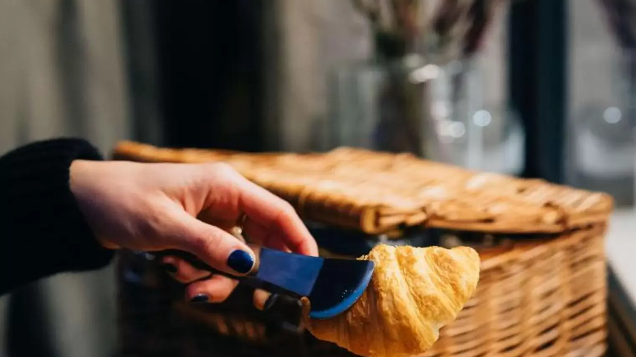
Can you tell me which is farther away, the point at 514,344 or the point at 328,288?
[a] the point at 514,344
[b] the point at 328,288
a
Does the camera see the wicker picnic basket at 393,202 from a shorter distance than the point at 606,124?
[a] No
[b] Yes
b
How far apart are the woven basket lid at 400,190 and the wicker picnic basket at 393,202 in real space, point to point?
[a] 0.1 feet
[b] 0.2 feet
b
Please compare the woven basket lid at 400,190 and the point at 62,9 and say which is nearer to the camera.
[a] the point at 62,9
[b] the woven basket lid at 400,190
b
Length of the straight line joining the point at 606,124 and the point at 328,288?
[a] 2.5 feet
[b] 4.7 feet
a
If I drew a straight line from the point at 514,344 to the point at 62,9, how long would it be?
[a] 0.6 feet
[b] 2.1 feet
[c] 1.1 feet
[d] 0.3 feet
b
